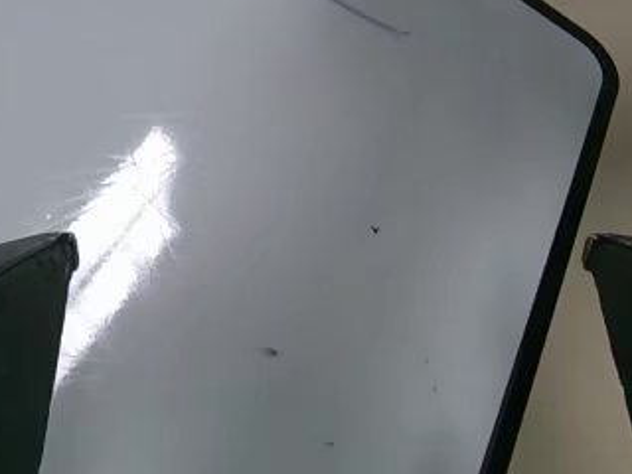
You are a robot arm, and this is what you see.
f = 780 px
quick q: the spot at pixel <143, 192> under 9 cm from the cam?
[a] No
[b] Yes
a

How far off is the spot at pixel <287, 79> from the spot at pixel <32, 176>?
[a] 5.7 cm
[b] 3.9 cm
a

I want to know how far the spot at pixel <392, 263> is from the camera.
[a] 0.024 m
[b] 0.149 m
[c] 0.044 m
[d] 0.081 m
b

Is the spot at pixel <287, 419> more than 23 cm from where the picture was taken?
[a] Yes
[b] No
b

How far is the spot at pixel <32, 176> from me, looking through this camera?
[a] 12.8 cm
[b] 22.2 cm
a

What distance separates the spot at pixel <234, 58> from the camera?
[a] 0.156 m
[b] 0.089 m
a

